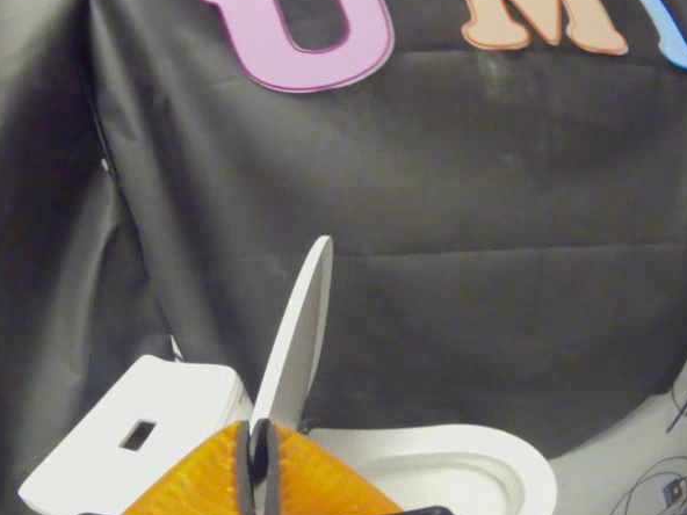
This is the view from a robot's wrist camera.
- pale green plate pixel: Pale green plate not found
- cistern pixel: (128, 436)
